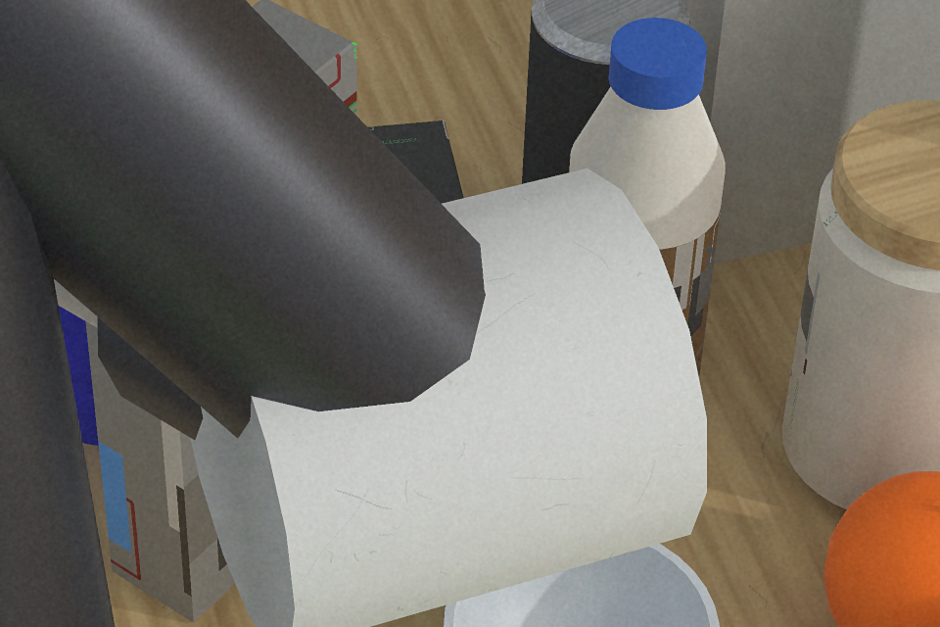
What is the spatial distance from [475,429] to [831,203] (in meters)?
0.356

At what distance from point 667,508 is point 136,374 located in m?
0.117

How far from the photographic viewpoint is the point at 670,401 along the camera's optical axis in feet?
1.670

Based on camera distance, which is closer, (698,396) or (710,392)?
(698,396)

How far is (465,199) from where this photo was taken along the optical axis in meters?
0.533

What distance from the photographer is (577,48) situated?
0.857 meters

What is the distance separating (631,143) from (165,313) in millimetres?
376

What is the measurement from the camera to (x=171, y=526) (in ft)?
2.690

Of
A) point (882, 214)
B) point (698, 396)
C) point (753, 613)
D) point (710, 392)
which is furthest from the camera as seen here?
point (710, 392)

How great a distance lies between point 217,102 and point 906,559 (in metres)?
0.409

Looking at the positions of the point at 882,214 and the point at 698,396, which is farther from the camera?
the point at 882,214

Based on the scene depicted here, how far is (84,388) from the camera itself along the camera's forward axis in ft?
2.880

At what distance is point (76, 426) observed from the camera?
0.484 meters

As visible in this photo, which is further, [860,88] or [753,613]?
[860,88]

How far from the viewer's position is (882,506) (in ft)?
2.677

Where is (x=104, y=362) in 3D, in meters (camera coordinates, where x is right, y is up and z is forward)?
(-0.078, -0.011, 0.560)

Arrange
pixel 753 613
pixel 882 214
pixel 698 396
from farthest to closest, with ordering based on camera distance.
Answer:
pixel 753 613 → pixel 882 214 → pixel 698 396

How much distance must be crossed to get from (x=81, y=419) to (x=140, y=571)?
69 millimetres

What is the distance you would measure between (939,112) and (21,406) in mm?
452

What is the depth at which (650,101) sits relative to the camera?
81.6 cm

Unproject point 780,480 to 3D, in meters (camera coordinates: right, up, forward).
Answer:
(0.107, -0.058, 0.900)

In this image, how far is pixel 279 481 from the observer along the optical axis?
0.486 metres

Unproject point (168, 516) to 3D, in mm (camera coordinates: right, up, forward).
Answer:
(-94, -64, 818)
